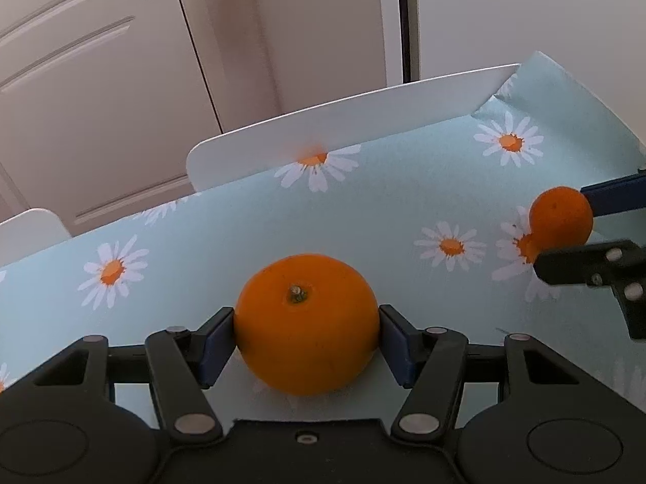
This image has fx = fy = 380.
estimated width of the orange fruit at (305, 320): 51 millimeters
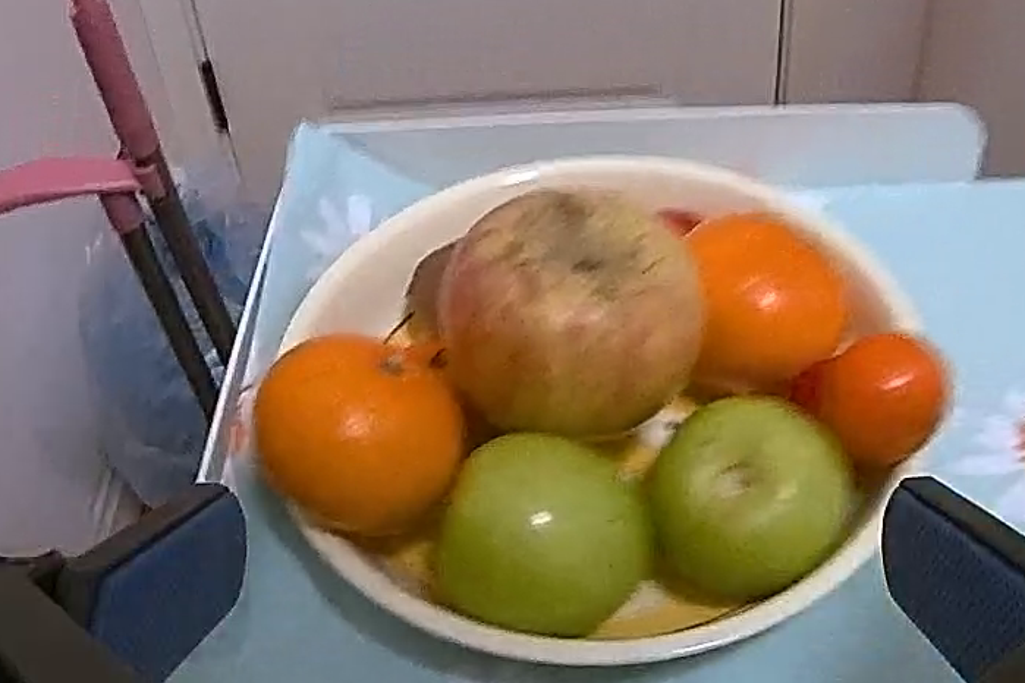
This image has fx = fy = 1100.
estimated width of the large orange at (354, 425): 56 millimeters
